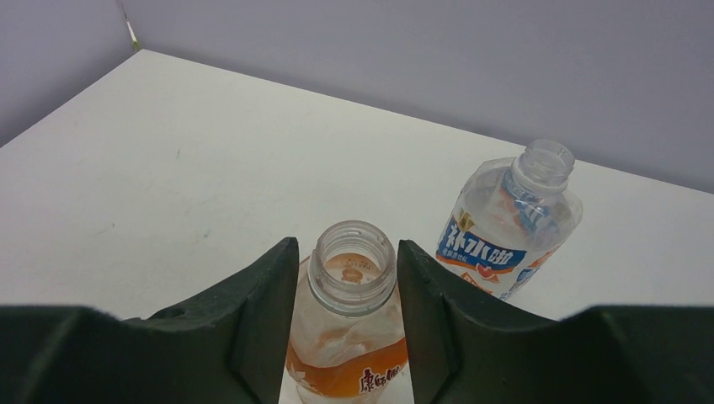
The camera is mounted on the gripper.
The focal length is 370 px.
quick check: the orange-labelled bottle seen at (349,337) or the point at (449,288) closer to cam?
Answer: point at (449,288)
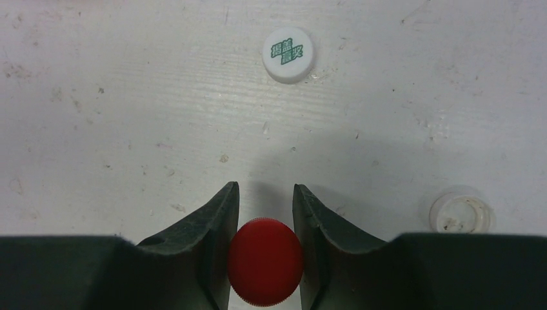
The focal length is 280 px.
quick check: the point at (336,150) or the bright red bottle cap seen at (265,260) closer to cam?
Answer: bright red bottle cap seen at (265,260)
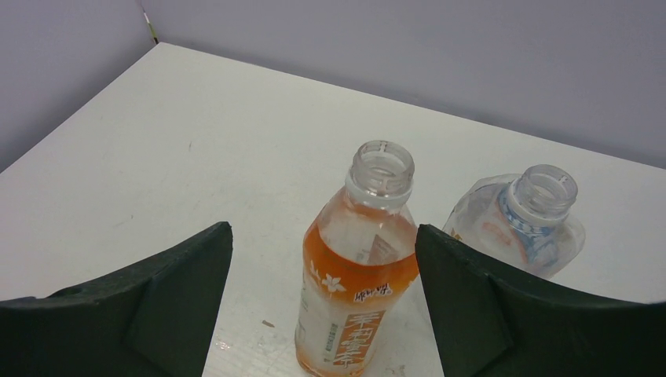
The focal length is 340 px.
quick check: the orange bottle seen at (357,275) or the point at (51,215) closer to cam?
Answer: orange bottle seen at (357,275)
